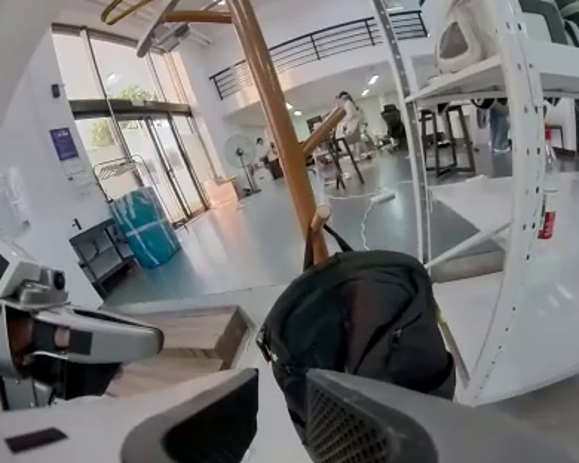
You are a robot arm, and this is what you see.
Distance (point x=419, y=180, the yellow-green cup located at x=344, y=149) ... not in frame
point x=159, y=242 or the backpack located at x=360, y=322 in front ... the backpack located at x=360, y=322
